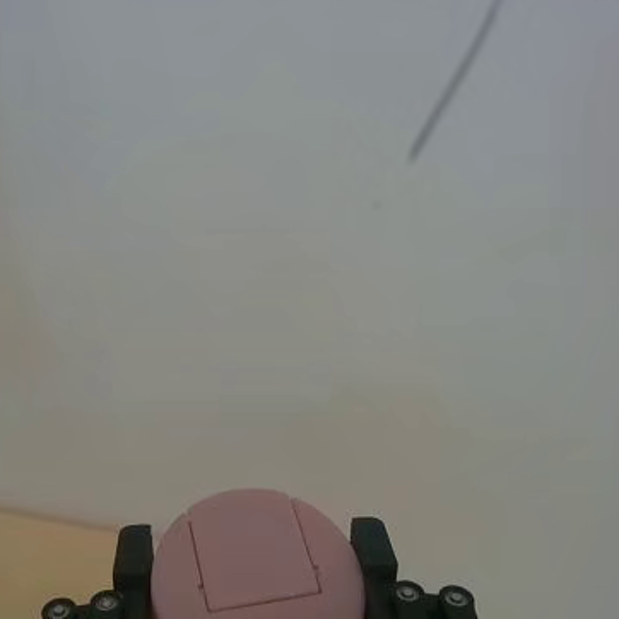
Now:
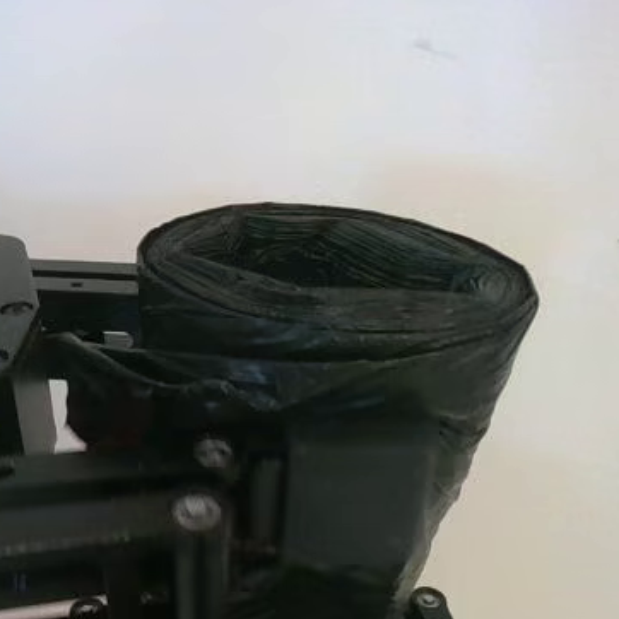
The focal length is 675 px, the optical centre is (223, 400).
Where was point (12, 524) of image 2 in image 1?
on the gripper
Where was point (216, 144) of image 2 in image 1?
out of view
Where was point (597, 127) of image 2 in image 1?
out of view
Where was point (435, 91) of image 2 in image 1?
out of view
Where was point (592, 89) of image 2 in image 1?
out of view
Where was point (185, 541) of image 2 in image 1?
moved
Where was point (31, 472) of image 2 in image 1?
on the gripper
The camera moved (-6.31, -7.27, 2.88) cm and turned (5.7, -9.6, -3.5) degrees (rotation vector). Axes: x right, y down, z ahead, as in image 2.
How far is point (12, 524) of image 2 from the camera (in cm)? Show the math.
In image 1: it moves with the camera, so can't triangulate
Depth ~ 7.5 cm
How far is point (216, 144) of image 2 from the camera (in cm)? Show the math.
In image 1: out of view, so can't triangulate
Depth ~ 22.0 cm
